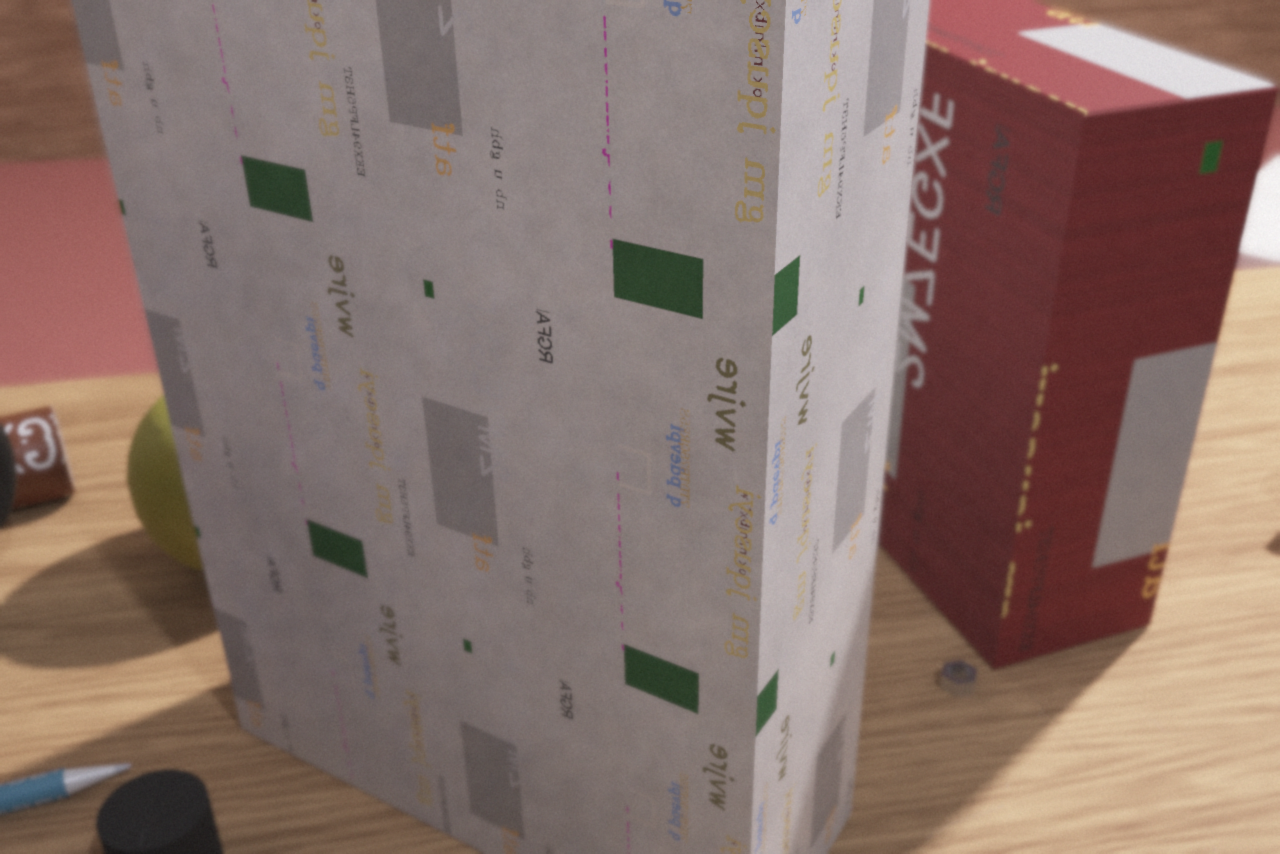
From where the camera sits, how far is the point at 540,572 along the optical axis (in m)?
0.262

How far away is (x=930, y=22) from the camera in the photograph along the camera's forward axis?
0.368 metres

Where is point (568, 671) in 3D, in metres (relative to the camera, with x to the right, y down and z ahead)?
(-0.015, 0.052, 0.271)

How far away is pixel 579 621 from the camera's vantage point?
0.262 m

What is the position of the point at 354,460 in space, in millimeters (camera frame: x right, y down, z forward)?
(-62, 7, 278)

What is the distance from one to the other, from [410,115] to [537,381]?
5.2 centimetres

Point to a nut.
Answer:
(963, 675)

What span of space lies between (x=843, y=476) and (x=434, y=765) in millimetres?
132

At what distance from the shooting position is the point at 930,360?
37.8cm

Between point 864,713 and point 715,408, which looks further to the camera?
point 864,713

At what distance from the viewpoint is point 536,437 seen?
245 millimetres

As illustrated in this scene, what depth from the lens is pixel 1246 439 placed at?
488 mm

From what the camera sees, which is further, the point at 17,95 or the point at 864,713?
the point at 17,95

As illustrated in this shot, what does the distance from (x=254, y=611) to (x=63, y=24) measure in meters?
2.921

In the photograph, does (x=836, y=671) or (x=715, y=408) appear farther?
(x=836, y=671)

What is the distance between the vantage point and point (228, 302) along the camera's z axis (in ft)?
0.908

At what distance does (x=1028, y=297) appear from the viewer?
0.326 metres

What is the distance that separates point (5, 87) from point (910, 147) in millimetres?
3119
